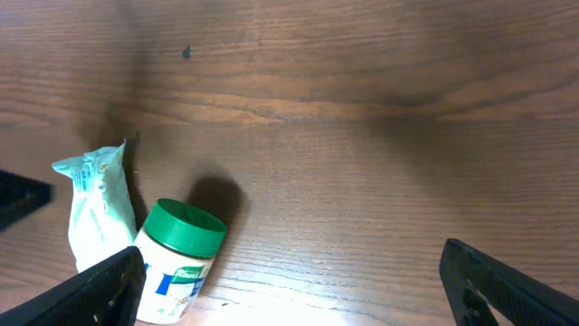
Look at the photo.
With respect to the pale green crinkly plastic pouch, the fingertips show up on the right side of the frame.
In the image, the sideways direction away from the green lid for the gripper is right.
